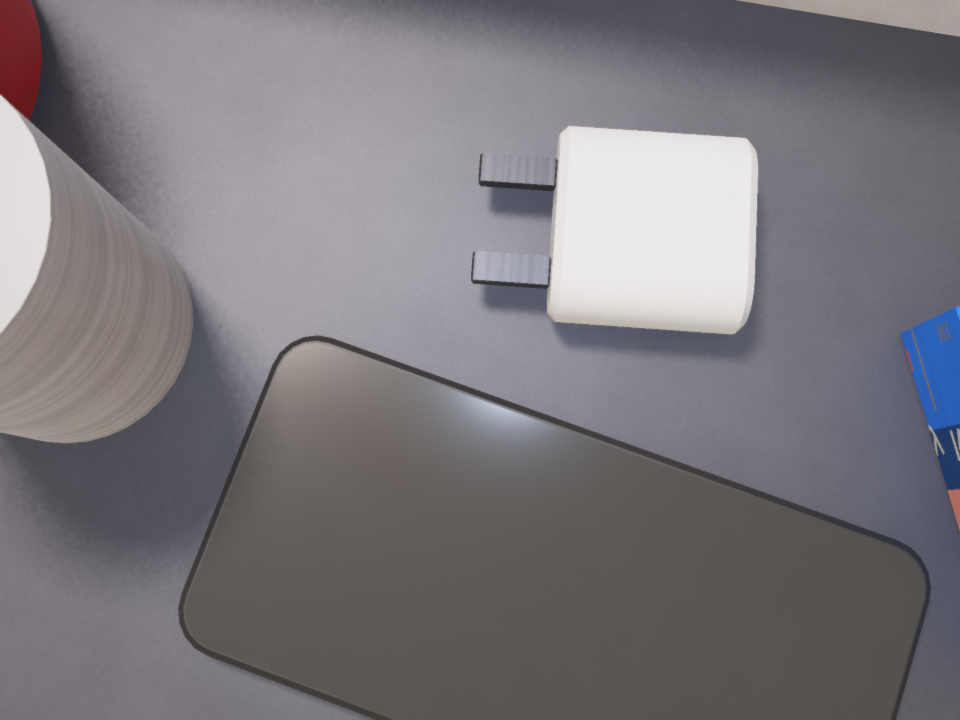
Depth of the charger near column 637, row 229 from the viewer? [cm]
21.5 centimeters

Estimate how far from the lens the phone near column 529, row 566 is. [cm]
21.6 centimeters

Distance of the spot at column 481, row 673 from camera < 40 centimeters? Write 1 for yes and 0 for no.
1

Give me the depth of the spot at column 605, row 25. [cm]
24.4 centimeters

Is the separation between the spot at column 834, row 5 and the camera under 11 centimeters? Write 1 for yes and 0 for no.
0

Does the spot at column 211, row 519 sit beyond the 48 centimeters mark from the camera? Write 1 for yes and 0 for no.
0

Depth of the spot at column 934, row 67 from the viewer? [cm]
24.3 centimeters

